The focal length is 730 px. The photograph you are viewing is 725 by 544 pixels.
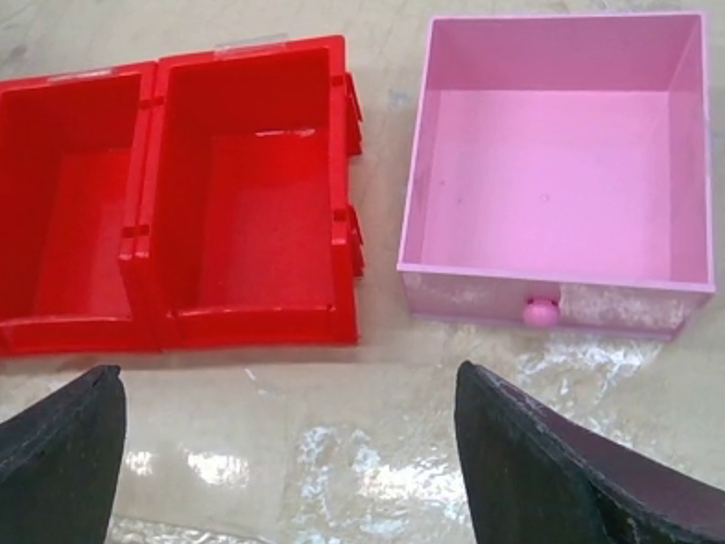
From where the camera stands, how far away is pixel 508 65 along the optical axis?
471 millimetres

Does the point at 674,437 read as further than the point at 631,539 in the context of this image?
Yes

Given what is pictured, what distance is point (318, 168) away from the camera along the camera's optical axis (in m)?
0.49

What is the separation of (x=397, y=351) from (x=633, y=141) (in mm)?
197

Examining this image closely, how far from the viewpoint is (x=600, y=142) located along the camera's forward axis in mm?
470

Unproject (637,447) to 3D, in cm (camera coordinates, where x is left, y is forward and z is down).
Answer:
(-14.6, 39.8, 9.4)

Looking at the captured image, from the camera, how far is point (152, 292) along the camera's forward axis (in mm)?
406

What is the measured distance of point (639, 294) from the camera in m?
0.36

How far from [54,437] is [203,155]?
0.41 metres

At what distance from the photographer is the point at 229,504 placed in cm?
41.4

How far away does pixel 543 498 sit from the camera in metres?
0.10

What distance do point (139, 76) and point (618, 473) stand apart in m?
0.43

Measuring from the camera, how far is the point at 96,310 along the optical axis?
473mm

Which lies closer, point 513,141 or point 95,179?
point 513,141

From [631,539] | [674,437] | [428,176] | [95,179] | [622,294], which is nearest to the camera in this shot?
[631,539]

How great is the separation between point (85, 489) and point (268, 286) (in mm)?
350

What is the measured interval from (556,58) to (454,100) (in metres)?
0.07

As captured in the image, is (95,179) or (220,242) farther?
(95,179)

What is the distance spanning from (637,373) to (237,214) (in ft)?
0.87

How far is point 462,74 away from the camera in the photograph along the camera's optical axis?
1.583ft

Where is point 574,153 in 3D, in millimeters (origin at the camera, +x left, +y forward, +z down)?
(-131, 469, -73)

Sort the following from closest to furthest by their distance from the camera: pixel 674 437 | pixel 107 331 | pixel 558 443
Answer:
pixel 558 443 → pixel 674 437 → pixel 107 331

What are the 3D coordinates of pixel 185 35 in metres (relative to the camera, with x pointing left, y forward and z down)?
(0.140, 0.565, -0.186)
